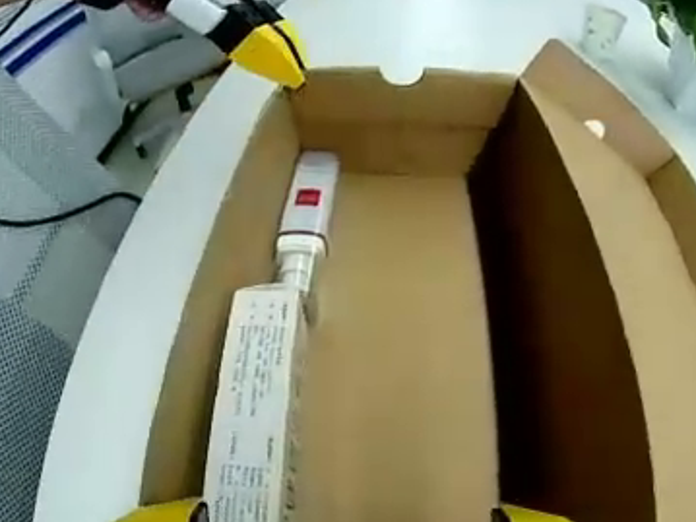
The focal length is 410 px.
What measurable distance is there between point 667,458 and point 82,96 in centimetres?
207.5

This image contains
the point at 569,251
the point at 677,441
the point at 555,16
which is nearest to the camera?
the point at 677,441

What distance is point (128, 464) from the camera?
17.9 centimetres

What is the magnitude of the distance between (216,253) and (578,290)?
0.493 ft

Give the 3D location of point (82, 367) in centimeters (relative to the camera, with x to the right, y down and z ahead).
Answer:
(-17.2, 6.3, 21.8)

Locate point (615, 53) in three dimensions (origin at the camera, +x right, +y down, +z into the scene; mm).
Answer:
(444, -370, 523)

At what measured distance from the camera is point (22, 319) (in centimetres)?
21.9

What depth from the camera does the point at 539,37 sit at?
21.01 inches

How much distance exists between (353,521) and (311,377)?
0.076 meters

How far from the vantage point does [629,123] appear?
243 mm

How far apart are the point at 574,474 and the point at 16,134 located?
0.385 m

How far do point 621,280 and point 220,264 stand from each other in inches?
6.39

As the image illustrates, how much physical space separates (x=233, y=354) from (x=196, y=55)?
164.0 centimetres

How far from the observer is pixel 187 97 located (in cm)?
150.2

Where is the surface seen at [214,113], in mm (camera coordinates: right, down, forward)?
(-138, -158, 396)

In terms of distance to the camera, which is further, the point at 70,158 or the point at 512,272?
the point at 70,158

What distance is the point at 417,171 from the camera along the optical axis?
0.297 metres

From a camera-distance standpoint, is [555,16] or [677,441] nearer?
[677,441]

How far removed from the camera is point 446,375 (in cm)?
20.1

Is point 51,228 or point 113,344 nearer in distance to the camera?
point 113,344

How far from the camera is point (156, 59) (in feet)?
4.646

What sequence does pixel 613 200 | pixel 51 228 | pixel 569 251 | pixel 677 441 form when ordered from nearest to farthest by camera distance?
pixel 677 441 → pixel 569 251 → pixel 613 200 → pixel 51 228

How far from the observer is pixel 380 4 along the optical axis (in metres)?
0.627
